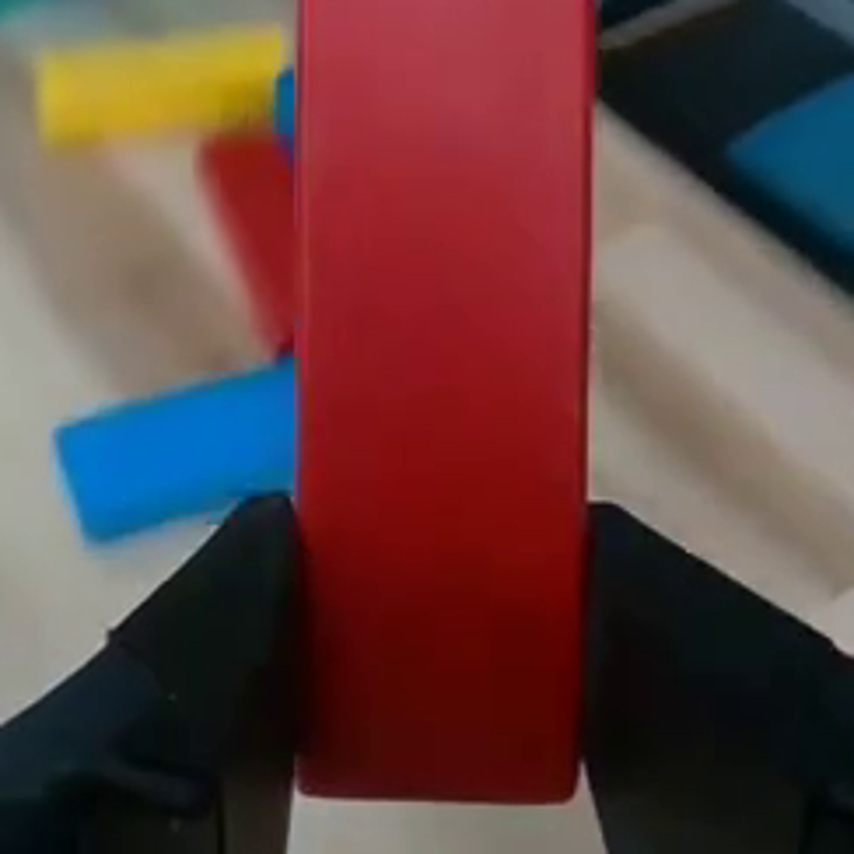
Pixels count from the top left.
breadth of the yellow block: 2.6 cm
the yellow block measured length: 6.9 cm
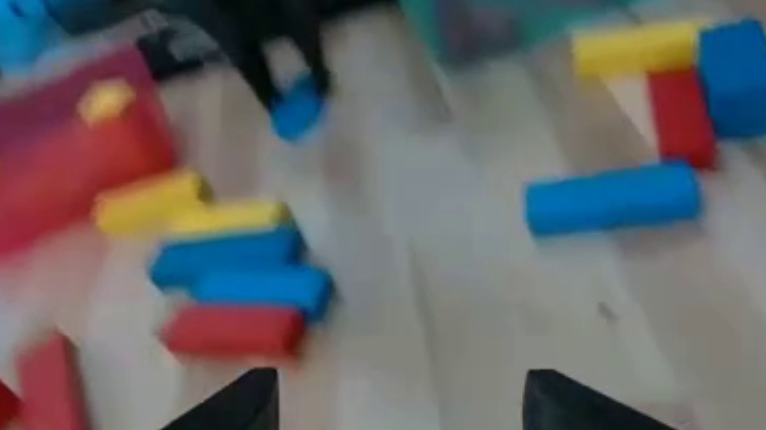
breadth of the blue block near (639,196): 2.6 cm
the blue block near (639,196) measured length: 7.5 cm
